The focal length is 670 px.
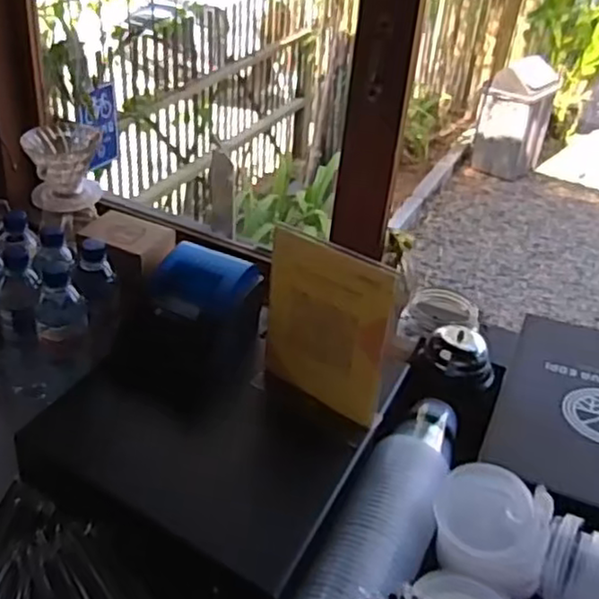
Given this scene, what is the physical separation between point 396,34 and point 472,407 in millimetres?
466

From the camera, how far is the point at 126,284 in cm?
85.1

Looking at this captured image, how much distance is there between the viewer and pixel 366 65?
824 millimetres

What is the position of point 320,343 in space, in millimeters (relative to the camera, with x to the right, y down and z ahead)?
(20, 46, 774)

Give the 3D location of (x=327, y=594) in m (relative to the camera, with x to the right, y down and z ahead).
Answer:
(0.020, 0.263, 0.659)

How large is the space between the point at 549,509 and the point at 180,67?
2.33 metres

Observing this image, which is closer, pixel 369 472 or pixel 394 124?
pixel 369 472

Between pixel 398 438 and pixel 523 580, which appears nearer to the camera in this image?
pixel 523 580

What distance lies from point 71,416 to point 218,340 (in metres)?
0.21

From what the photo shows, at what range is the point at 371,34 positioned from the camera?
2.638 feet

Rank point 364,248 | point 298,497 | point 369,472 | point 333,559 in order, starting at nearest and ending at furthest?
point 333,559 < point 369,472 < point 298,497 < point 364,248

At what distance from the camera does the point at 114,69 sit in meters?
2.26

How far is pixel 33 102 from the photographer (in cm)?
110.1

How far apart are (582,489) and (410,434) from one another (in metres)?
0.18

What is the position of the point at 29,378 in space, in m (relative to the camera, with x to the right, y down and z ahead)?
(-0.375, 0.111, 0.900)

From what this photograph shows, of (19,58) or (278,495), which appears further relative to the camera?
(19,58)

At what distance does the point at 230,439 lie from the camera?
872 mm

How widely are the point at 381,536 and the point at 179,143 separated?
230.9 centimetres

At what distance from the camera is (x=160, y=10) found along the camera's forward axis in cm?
240.5

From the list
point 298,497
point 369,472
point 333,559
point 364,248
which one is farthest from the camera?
point 364,248

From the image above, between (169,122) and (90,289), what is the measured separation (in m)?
1.97

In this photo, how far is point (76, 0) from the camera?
2.36 meters

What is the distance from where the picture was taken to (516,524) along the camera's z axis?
71.6 centimetres
